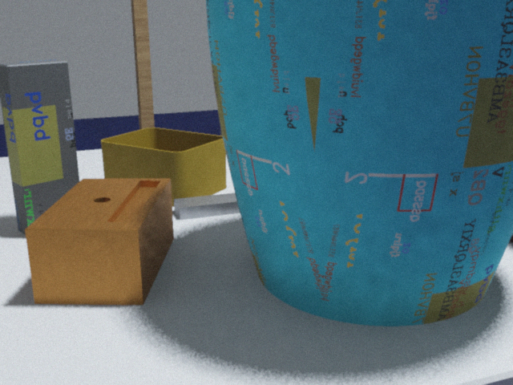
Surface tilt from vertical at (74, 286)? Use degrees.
0
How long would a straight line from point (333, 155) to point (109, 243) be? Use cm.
13.7
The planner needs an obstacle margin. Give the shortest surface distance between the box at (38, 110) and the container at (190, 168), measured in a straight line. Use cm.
6.3
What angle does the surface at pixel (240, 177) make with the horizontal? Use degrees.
79
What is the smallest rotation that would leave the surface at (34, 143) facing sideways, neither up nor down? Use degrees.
0
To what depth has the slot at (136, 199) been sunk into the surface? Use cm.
0.5
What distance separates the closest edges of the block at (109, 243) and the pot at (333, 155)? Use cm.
5.0
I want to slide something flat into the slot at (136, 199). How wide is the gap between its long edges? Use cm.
1.5
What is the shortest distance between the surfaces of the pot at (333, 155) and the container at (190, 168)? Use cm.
9.9
